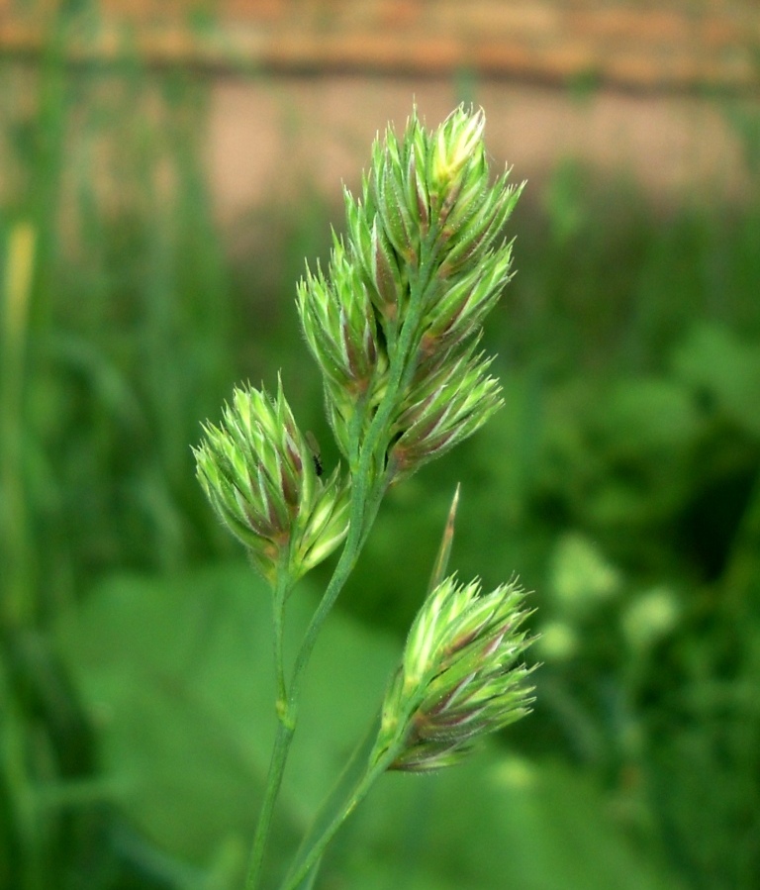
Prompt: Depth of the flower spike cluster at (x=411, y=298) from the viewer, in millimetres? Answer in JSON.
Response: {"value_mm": 141}

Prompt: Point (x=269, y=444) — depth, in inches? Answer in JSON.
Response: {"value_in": 5.9}

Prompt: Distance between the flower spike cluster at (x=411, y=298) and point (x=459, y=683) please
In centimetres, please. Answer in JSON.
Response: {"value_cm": 3.3}

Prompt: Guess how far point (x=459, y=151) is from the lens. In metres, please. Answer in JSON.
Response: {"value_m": 0.142}

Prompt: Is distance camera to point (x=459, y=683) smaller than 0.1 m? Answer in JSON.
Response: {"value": false}

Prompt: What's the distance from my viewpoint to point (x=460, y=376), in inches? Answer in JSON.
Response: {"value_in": 5.8}

